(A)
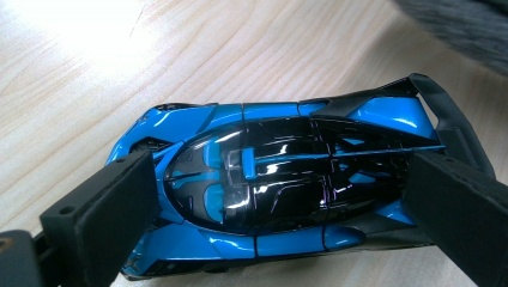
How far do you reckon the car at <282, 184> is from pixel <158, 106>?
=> 5.9 centimetres.
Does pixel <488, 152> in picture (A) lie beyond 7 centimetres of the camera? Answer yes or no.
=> Yes.
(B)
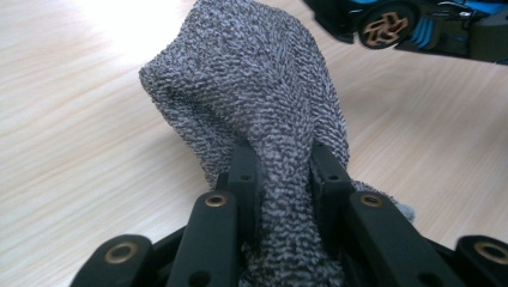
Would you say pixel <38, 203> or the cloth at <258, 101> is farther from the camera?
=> Pixel <38, 203>.
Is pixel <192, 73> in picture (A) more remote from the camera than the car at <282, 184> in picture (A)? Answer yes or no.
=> Yes.
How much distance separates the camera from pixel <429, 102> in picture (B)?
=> 22.2 centimetres.
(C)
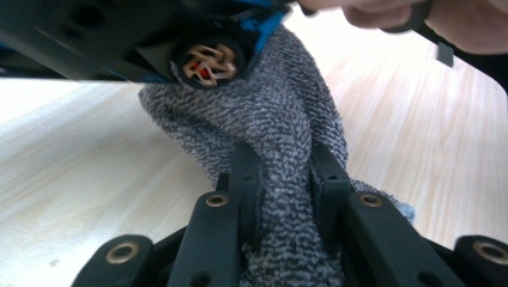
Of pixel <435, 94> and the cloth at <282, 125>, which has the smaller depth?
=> The cloth at <282, 125>.
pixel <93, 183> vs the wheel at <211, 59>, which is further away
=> Pixel <93, 183>.
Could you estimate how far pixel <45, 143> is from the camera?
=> 13.9 centimetres.
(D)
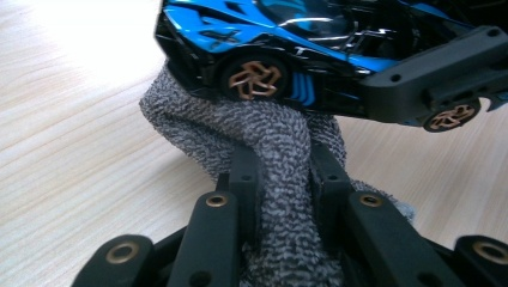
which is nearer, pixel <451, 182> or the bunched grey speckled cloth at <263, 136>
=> The bunched grey speckled cloth at <263, 136>.
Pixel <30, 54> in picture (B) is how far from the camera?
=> 18.0 centimetres.
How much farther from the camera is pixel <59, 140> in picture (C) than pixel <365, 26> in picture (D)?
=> 4.4 centimetres.
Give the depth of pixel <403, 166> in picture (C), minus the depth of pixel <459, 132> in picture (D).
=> -4.9 centimetres.
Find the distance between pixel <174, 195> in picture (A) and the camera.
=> 9.0 centimetres.
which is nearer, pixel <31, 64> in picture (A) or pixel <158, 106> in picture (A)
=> Pixel <158, 106> in picture (A).
